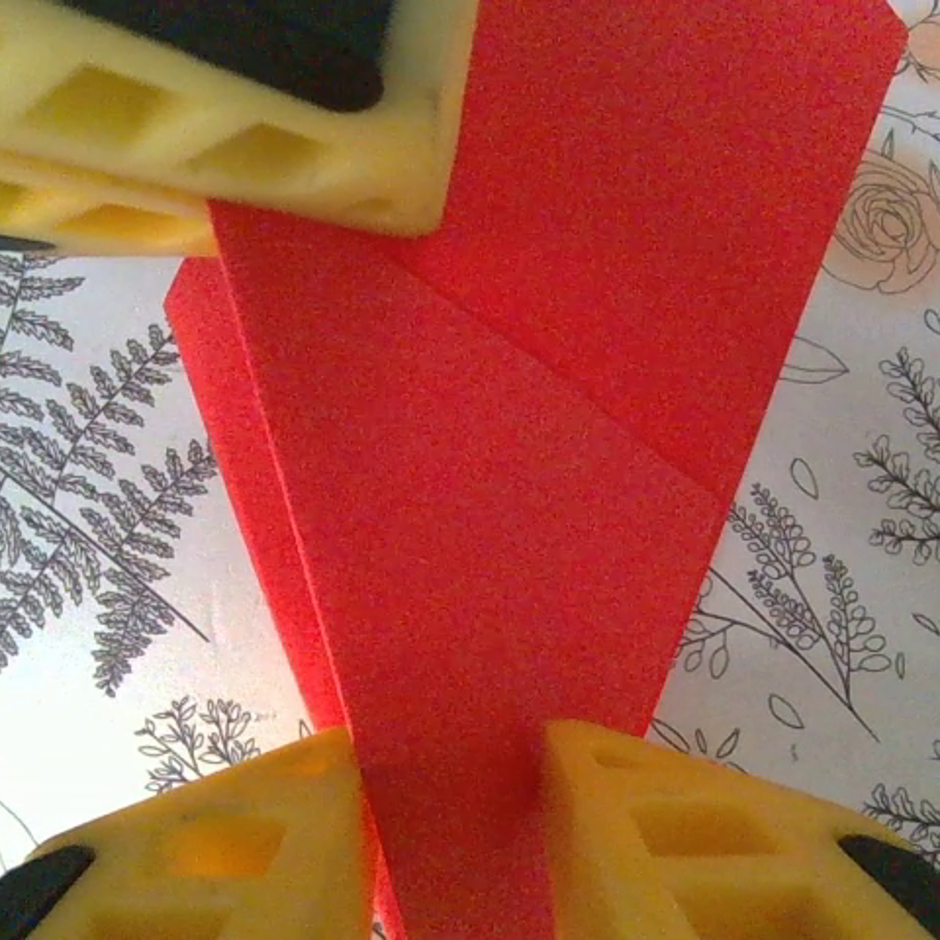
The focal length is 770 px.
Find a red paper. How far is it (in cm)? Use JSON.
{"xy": [514, 400], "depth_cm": 8.8}
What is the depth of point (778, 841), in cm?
6.3
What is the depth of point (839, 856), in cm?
6.0
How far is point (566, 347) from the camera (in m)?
0.092
